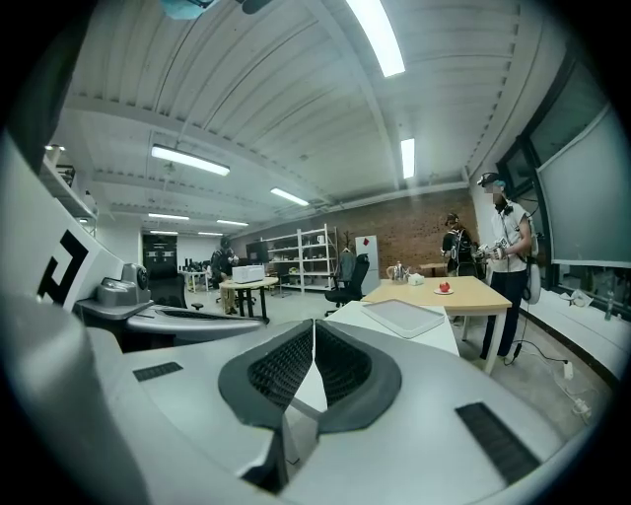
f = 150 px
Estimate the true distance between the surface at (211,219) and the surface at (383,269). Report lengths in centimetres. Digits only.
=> 600.1
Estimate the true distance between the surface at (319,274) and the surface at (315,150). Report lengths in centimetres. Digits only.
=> 310.8
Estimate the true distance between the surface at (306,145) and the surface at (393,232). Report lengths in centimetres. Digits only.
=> 298.1
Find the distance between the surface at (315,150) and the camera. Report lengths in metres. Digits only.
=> 2.251
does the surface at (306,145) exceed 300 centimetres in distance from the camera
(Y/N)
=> N
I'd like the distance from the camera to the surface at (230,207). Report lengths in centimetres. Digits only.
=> 440.1
